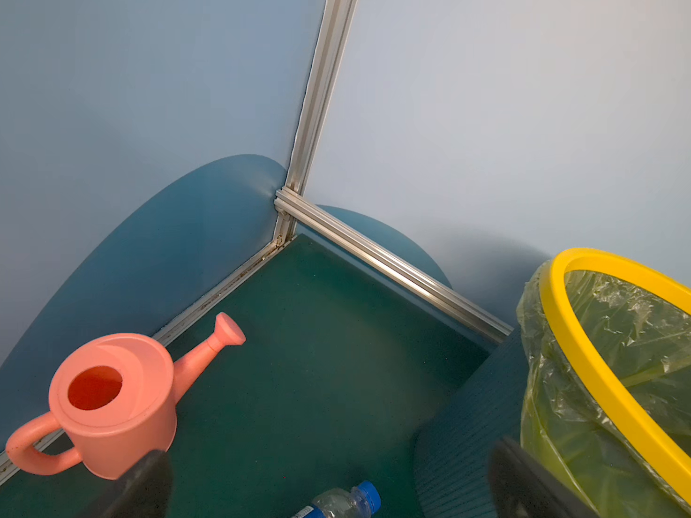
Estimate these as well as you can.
From the camera's perspective, if the gripper moves sideways to knock the pink watering can near (119, 385) aside, is the gripper side farthest from the pink watering can near (119, 385) its right or left?
Answer: right
If we cropped this photo down to only its right half, would the pink watering can near (119, 385) still be in it?
Answer: no
